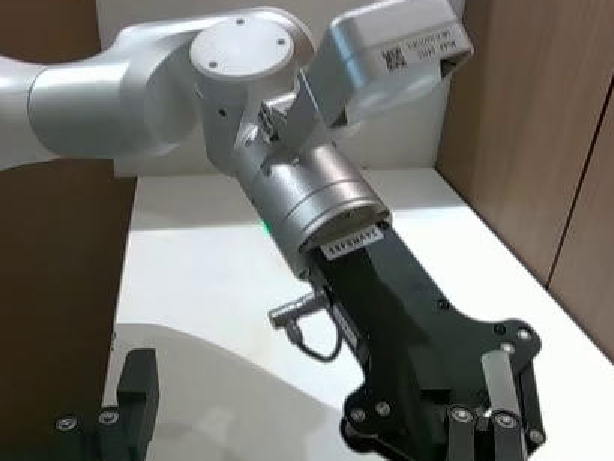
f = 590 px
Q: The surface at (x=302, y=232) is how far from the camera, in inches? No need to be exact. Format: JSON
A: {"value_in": 11}
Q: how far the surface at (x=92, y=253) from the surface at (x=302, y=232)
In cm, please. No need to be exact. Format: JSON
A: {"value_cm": 80}
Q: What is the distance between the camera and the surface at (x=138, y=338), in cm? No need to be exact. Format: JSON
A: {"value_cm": 58}
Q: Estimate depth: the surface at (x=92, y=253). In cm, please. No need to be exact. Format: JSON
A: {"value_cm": 98}
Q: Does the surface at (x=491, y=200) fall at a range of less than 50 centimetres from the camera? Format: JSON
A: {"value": false}
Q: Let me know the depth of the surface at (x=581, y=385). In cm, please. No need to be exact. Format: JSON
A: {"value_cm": 59}
